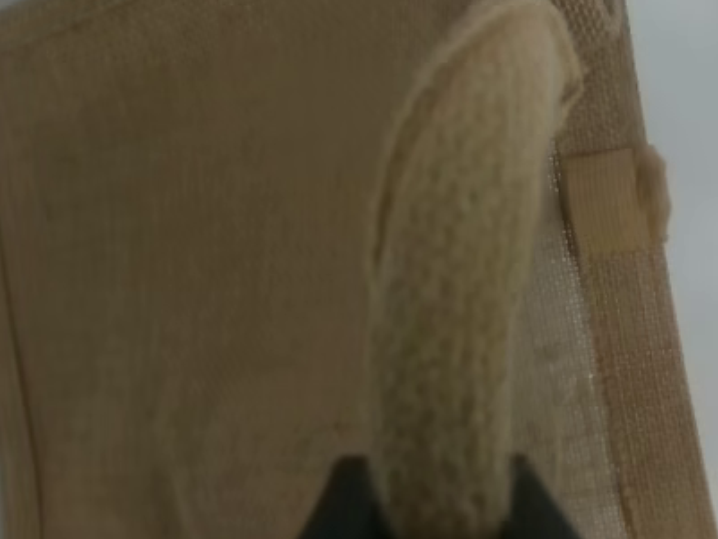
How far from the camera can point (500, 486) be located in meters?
0.100

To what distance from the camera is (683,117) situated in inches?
13.29

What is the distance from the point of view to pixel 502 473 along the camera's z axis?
10.1cm

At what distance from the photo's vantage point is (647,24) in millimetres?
341

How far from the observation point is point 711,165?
1.102 ft

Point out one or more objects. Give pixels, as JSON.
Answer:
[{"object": "bag", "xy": [178, 283]}, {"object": "handle", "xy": [462, 283]}]
